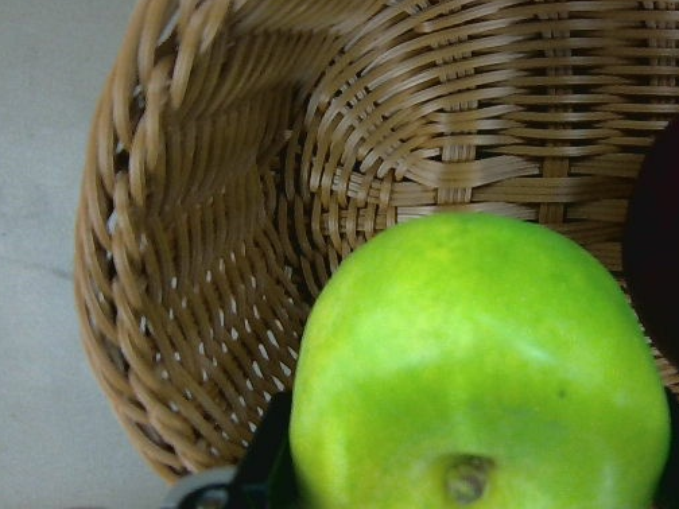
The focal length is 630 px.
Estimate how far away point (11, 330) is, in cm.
22.5
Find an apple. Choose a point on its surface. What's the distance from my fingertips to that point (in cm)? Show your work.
Where the fingertips would meet: pixel (467, 411), depth ≈ 16.0 cm
Apple: pixel (477, 370), depth ≈ 12.5 cm
Forward = object depth - fingertip depth = 12.5 - 16.0 = -3.5 cm
Right of the fingertips ≈ -0.1 cm
Down from the fingertips ≈ -2.1 cm
Distance = √(forward² + right² + down²) = √((-3.5)² + (-0.1)² + (-2.1)²) = 4.1 cm
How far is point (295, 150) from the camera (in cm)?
20.2
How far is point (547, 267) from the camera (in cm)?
13.9
